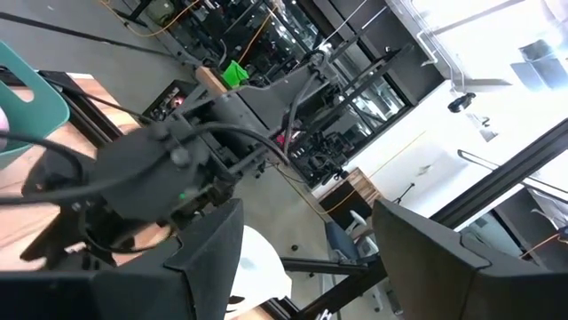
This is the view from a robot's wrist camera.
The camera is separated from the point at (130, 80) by 110 in.
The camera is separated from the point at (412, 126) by 181 in.
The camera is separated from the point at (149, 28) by 163 in.
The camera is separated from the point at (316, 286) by 114 in.
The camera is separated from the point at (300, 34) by 168 in.
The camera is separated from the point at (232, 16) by 165 in.
